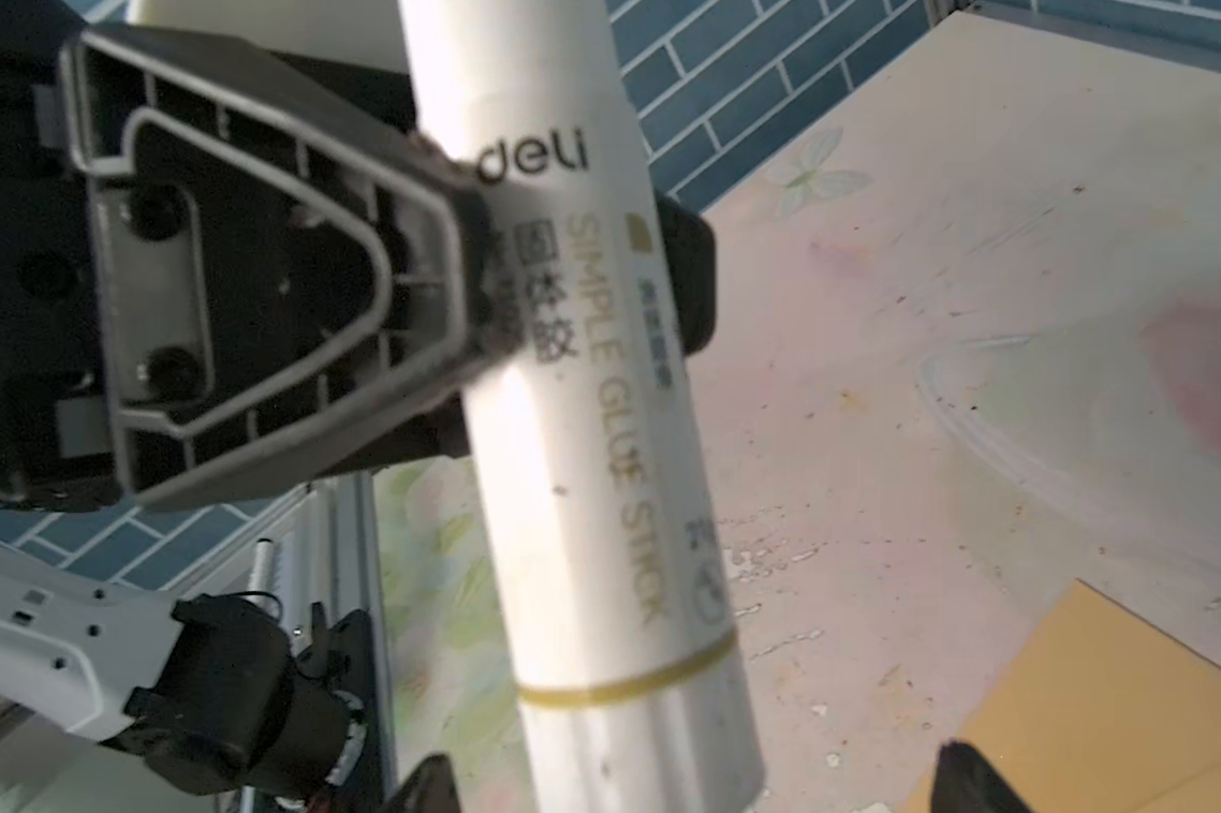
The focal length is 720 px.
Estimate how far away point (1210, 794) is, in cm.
28.1
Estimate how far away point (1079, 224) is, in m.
0.479
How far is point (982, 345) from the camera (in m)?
0.458
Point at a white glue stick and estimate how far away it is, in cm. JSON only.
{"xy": [586, 412], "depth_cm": 7.1}
